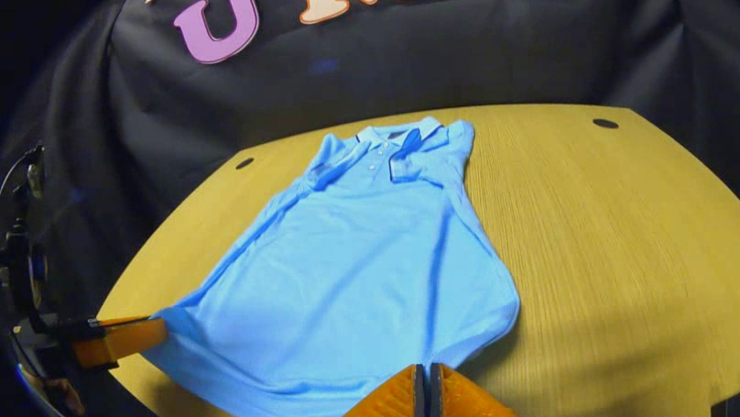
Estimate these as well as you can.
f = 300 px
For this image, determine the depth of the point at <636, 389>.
The depth is 9.6 centimeters.

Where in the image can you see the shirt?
<361, 276>

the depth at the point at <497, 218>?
That's 28.8 centimeters.

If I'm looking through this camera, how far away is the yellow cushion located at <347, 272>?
I can't spot any yellow cushion.

